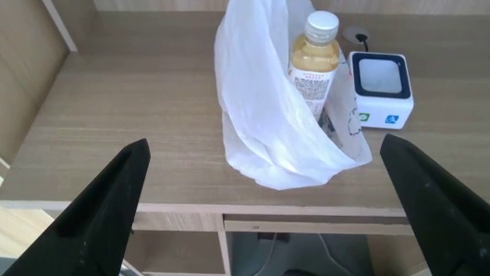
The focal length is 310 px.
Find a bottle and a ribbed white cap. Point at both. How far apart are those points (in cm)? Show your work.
Bottle: at (316, 48), depth: about 37.7 cm
Ribbed white cap: at (321, 24), depth: about 36.0 cm
Offset in the image plane: about 2.3 cm
Depth offset = 37.7 - 36.0 = 1.7 cm
Total distance = sqrt(offset in the image plane^2 + depth offset^2) = sqrt(2.3^2 + 1.7^2) = 2.9 cm
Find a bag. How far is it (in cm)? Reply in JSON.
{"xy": [284, 151], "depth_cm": 37.0}
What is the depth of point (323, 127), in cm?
49.0
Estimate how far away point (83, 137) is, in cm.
48.6
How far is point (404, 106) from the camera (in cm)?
46.0
